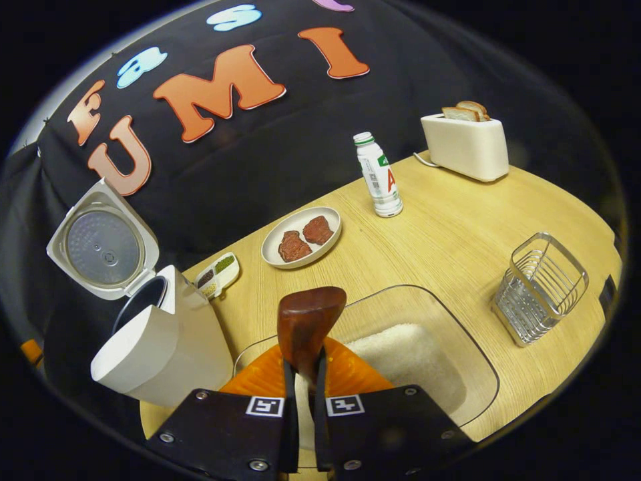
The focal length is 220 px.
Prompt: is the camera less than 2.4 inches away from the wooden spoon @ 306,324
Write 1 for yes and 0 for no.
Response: 0

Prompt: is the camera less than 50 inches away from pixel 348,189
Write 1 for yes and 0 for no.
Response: 1

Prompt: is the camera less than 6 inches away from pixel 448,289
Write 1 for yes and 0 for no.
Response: 0

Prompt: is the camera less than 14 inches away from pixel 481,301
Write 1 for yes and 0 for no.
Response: 1

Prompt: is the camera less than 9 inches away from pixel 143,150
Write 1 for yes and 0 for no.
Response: 0

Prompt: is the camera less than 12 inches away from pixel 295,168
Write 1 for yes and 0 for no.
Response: 0

